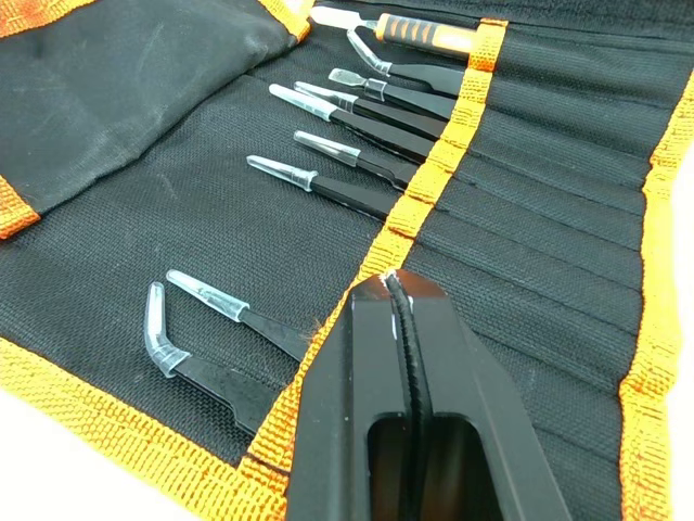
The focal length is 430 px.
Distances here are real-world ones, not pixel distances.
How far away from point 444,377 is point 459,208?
2.74 inches

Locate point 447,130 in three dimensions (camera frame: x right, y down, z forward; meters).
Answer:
(0.034, -0.042, 0.141)

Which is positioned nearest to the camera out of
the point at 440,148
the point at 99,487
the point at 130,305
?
the point at 99,487

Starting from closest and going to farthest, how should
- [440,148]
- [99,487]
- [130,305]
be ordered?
[99,487] → [130,305] → [440,148]

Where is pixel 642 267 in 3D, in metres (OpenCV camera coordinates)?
(0.079, 0.003, 0.111)

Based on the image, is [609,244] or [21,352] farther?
[609,244]

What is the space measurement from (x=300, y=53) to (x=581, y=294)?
0.466 feet

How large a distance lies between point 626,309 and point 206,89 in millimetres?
146

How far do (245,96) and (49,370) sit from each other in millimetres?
106

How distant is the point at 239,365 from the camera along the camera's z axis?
0.095 meters

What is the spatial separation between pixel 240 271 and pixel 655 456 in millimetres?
100

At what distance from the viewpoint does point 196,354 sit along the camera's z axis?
0.096m

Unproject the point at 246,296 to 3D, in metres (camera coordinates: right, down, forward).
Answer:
(-0.025, 0.010, 0.105)

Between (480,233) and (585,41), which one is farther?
(585,41)

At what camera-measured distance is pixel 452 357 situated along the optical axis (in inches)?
2.57

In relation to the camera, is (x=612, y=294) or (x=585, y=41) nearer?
(x=612, y=294)

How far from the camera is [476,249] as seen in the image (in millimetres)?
113

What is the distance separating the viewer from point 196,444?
8.4 centimetres

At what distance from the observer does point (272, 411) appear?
88mm

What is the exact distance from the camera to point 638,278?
0.109m

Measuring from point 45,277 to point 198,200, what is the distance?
0.141 feet

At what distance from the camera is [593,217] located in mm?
122

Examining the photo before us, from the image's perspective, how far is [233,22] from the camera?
6.36 inches
